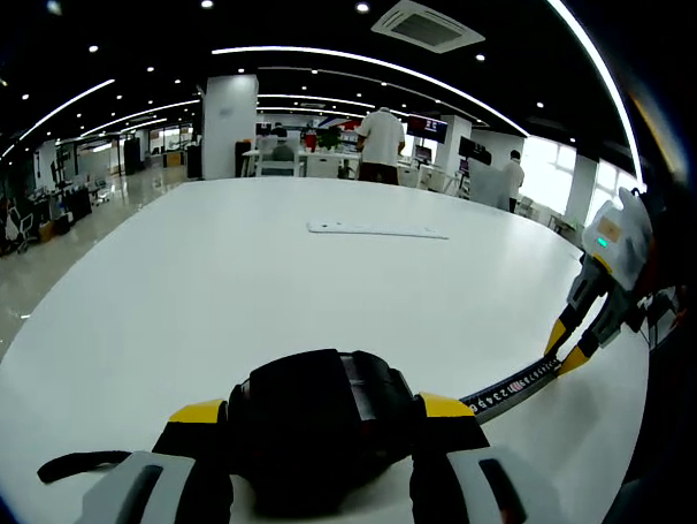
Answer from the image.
Seen from the camera, which is farther off, point (435, 245) or point (497, 120)? Tell me briefly.
Answer:
The more distant is point (497, 120).
between point (175, 311) and point (186, 343) which is further from camera
Tell me briefly.
Answer:
That's point (175, 311).
For point (329, 305) and point (303, 195), whose distance to the camera is larger? Tell me briefly.
Answer:
Point (303, 195) is the more distant one.
Need depth of point (145, 221) from the camera. (Unit: millimeters) A rough figure will do. Tell me briefly.
Answer:
Close to 389 millimetres.
How far is point (145, 221) away from point (303, 195)? (Unit: millimeters) A rough figure will do. Tell me briefly.
Answer:
About 384 millimetres, straight-line.
